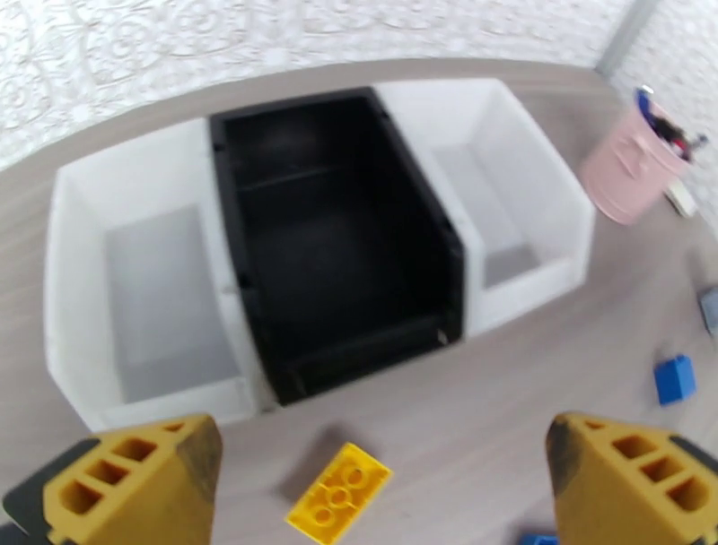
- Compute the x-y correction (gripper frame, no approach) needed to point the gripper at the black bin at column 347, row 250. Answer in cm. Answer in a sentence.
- To line the gripper up with the black bin at column 347, row 250 in its own frame, it should move 2.2 centimeters left and 3.5 centimeters down.
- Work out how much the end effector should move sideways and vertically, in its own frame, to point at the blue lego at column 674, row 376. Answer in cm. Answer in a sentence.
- In the gripper's own frame, pointing the fingers straight at the blue lego at column 674, row 376 calls for a shift of 27.6 centimeters right and 12.4 centimeters down.
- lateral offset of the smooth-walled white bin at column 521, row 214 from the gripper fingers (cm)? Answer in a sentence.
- The arm's lateral step to align the jaws with the smooth-walled white bin at column 521, row 214 is 12.4 centimeters right.
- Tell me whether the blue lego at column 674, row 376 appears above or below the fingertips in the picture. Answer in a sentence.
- In the picture, the blue lego at column 674, row 376 is above the fingertips.
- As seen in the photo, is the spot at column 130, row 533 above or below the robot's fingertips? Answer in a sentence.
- In the photo, the spot at column 130, row 533 is below the robot's fingertips.
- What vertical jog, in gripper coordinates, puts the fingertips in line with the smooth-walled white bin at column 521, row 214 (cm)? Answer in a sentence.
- In gripper coordinates, the vertical correction needed to align with the smooth-walled white bin at column 521, row 214 is 2.1 centimeters down.
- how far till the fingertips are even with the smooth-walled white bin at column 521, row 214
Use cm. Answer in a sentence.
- The axial distance from the jaws to the smooth-walled white bin at column 521, row 214 is 23.1 centimeters.
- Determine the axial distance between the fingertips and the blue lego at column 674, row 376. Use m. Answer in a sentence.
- The blue lego at column 674, row 376 lies ahead of the gripper tips, along the gripper axis, by 0.110 meters.
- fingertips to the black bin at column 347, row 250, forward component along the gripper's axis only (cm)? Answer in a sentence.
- The gripper's remaining advance to be level with the black bin at column 347, row 250 is 18.9 centimeters.
